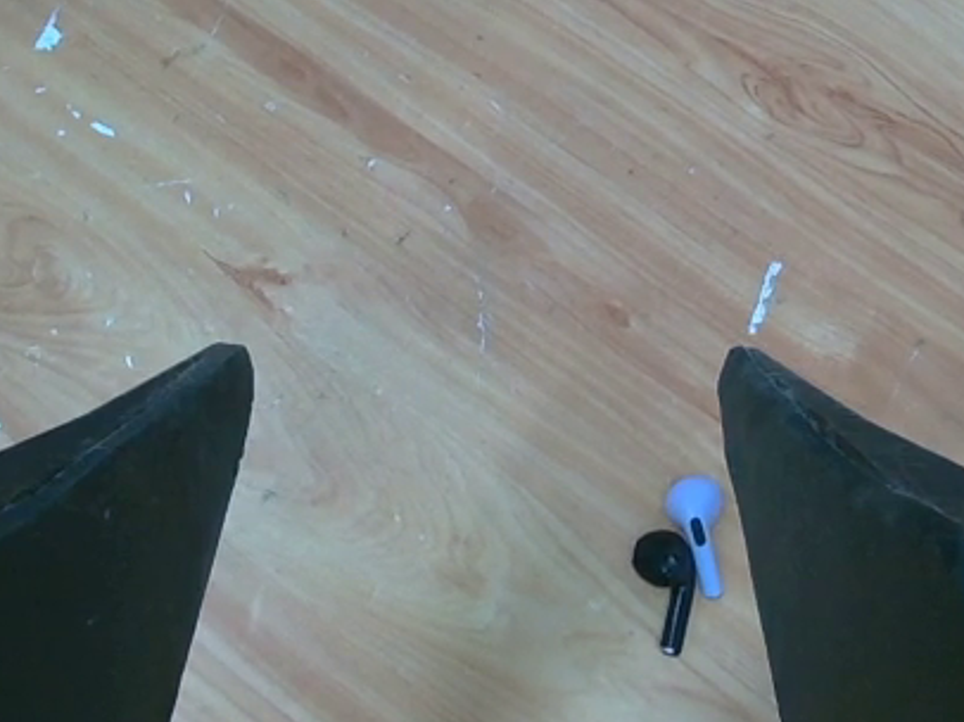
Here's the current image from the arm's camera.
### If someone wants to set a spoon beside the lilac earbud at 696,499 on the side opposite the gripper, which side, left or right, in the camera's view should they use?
Right.

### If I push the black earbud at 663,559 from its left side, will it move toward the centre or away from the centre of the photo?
Away from the centre.

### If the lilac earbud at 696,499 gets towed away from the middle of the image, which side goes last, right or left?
Left.

